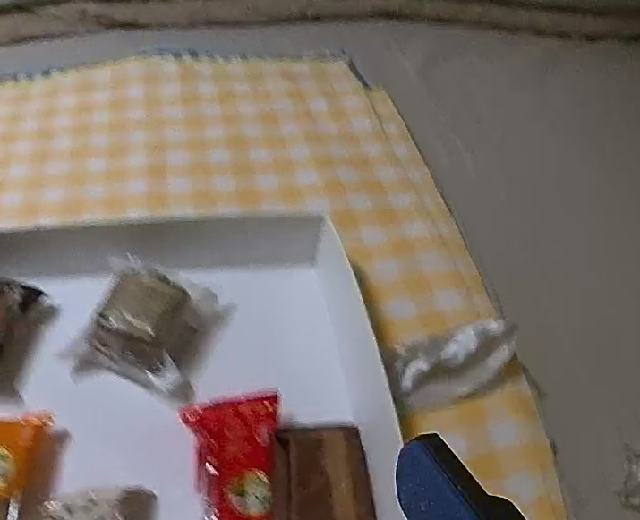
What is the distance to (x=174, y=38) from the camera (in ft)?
2.367

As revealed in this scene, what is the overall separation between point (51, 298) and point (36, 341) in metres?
0.039

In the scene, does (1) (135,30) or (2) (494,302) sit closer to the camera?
(2) (494,302)

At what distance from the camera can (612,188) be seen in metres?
0.607

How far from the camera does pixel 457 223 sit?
508mm

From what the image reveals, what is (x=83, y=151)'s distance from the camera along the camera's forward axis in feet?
1.601

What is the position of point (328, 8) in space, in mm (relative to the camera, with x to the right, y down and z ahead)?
(32, -382, 791)

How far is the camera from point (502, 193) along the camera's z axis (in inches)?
21.82

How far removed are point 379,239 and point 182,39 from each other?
45.6cm

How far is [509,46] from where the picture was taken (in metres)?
0.827

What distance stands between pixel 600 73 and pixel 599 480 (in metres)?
0.727

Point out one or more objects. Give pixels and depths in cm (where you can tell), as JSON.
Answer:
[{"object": "clear-wrapped brown square", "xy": [146, 319]}, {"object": "white tray", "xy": [343, 265], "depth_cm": 38.1}, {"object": "crumpled silver wrapper", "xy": [450, 354], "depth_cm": 37.0}, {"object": "red packet", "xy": [240, 490], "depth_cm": 26.9}, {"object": "brown bar", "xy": [329, 494], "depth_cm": 29.3}]

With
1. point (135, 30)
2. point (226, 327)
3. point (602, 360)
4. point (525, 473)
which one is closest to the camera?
point (525, 473)

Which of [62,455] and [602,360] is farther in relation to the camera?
[602,360]

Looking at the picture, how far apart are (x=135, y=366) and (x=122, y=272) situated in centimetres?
6.7

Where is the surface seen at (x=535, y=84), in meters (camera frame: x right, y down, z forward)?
(0.331, -0.252, 0.748)

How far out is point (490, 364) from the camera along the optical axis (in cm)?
36.2

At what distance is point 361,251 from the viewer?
1.470ft
